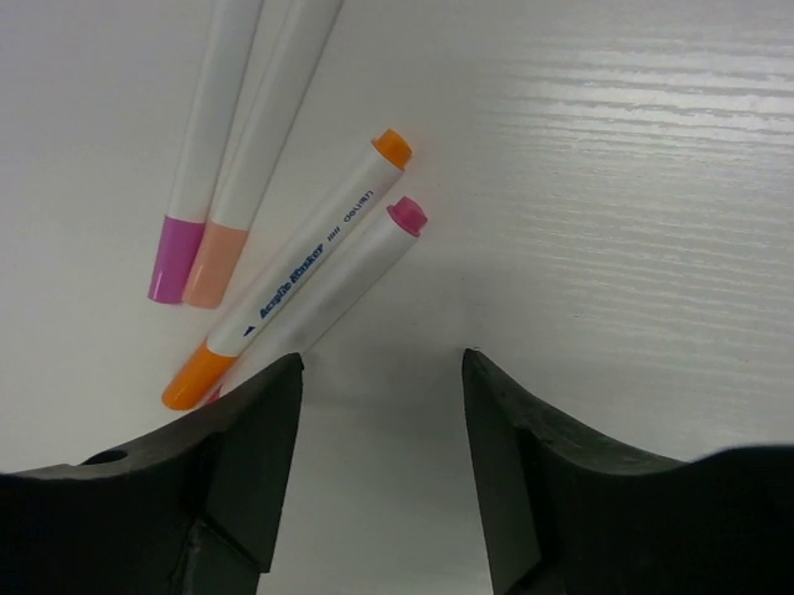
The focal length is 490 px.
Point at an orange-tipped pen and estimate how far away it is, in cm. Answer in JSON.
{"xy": [200, 374], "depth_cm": 16.8}
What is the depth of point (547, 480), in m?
0.068
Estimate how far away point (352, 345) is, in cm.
15.8
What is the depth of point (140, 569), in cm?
6.2
